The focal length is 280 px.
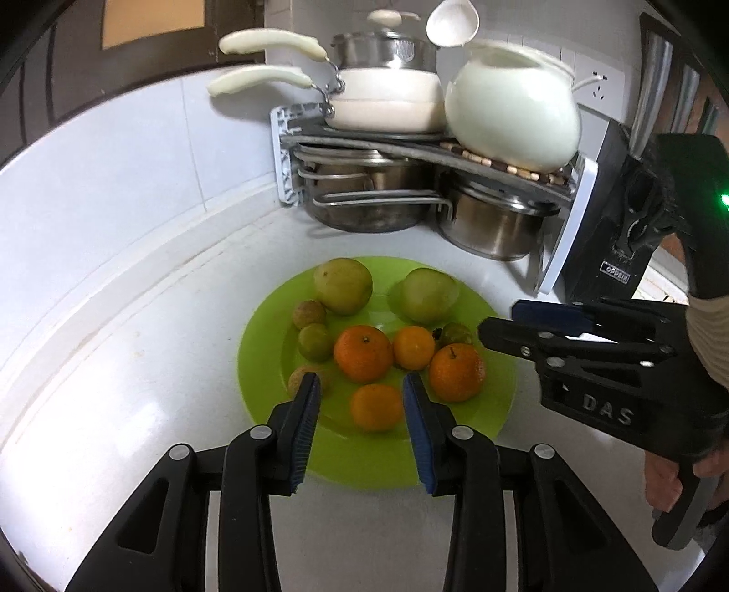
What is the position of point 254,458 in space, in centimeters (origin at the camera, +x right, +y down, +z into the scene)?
(-2.8, 3.9, 6.3)

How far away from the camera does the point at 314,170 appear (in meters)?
0.32

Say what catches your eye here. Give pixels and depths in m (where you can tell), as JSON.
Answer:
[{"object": "small orange", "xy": [376, 406], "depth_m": 0.164}, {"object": "white pan", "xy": [383, 98], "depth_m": 0.255}, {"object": "black box", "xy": [620, 237]}, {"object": "corner rack", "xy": [279, 152], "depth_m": 0.347}, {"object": "white kettle", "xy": [510, 119], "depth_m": 0.181}, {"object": "lime-green plate", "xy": [495, 401], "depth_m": 0.176}]

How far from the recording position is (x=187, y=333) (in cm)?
24.0

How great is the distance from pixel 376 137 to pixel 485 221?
16.1 centimetres

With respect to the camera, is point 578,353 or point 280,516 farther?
point 280,516

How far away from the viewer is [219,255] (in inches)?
13.20

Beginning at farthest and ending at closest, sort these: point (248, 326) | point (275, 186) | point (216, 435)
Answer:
point (275, 186) > point (248, 326) > point (216, 435)

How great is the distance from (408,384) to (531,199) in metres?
0.28

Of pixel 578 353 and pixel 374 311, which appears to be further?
pixel 374 311

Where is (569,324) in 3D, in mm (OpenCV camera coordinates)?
(123, 9, 133)

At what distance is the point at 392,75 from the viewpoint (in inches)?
9.38

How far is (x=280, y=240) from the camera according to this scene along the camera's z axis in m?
0.36

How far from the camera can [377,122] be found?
27.4 centimetres

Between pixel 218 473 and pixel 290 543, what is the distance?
114 millimetres

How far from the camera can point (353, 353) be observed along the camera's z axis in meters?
0.19

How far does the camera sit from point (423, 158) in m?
0.25

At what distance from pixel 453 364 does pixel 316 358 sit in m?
0.10
